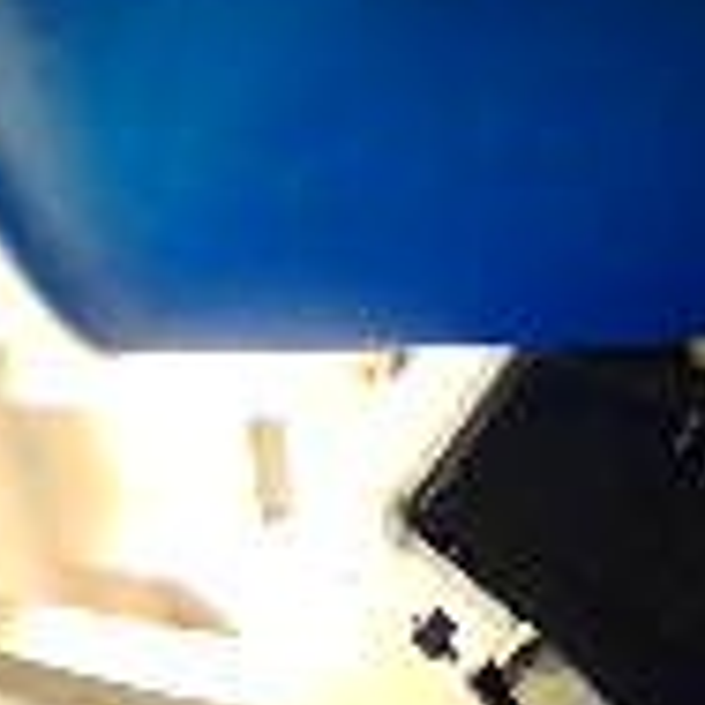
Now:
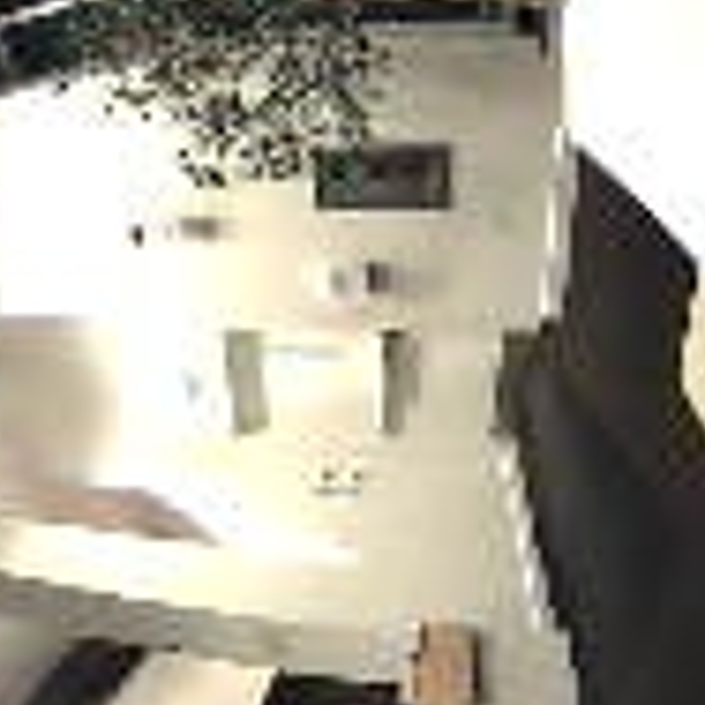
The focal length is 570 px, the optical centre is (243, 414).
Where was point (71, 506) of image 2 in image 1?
[88, 589]
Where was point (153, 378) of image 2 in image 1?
[178, 462]
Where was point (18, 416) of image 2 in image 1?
[42, 495]
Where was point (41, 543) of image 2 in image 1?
[54, 627]
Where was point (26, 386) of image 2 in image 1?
[51, 463]
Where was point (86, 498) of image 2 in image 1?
[105, 582]
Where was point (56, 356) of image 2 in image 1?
[82, 438]
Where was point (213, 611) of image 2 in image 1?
out of view
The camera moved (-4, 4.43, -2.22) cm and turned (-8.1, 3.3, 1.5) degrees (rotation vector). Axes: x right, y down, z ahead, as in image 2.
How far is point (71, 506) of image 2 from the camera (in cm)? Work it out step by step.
In image 1: (88, 589)
Lens distortion: too large to triangulate
Estimated depth ~ 374.2 cm
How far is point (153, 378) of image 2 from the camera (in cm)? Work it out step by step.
In image 1: (178, 462)
Lens distortion: small
With the camera's turn undone = (178, 462) rotated by (8.1, -3.3, -1.5) degrees = (145, 383)
Parallax in x = 145 - 153 = -8 px, too small to triangulate
Estimated depth ~ 315.3 cm
